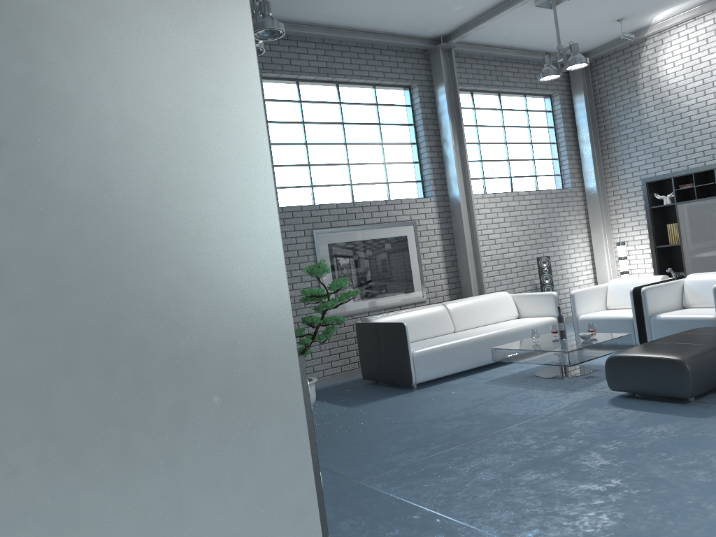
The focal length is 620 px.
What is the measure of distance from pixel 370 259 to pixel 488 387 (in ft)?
7.68

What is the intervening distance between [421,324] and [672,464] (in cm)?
366

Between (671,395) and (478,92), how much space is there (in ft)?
18.6

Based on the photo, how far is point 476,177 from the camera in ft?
28.6

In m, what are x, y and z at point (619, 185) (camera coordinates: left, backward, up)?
(-3.96, -9.41, 1.26)

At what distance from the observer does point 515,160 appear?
30.0ft

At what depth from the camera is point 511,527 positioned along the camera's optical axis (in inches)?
108

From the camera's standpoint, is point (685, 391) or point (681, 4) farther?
point (681, 4)

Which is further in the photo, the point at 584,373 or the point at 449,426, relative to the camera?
the point at 584,373

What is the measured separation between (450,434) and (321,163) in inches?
158

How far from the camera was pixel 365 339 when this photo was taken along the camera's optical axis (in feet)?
21.2

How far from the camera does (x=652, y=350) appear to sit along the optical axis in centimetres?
452

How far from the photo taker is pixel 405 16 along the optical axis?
706 cm

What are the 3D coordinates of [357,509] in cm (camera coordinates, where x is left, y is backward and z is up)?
(0, -319, -124)

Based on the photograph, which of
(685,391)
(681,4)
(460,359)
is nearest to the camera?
(685,391)

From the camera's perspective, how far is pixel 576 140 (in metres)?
9.68

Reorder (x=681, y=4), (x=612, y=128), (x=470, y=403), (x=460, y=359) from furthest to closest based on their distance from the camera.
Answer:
(x=612, y=128) → (x=681, y=4) → (x=460, y=359) → (x=470, y=403)

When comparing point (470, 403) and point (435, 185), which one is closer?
point (470, 403)

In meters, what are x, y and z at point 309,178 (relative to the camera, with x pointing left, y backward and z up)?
(0.57, -7.24, 1.05)

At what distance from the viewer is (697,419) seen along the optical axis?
3.89 m

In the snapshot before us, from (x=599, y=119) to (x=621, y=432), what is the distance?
692cm

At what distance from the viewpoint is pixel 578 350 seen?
5274mm

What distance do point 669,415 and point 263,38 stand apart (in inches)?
159
